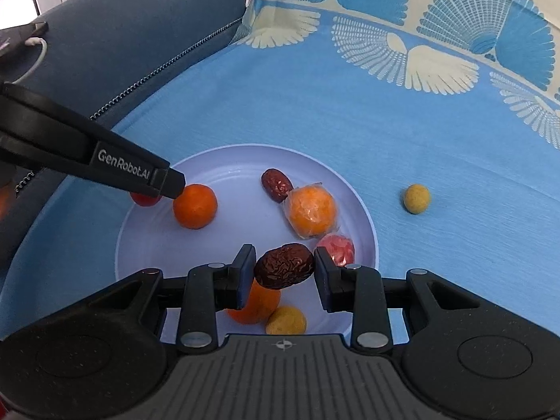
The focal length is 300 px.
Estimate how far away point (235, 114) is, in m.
0.342
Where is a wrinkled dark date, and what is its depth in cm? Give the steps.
Location: (286, 265)
Endpoints: (277, 248), (291, 285)
Size in the image = sqrt((291 - 277)^2 + (285 - 248)^2) = 40 px
Real size: about 1.8 cm
Distance from the camera = focal length * real size / size in the image = 300 * 1.8 / 40 = 13.5 cm
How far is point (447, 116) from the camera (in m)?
0.343
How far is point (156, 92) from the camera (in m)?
0.342
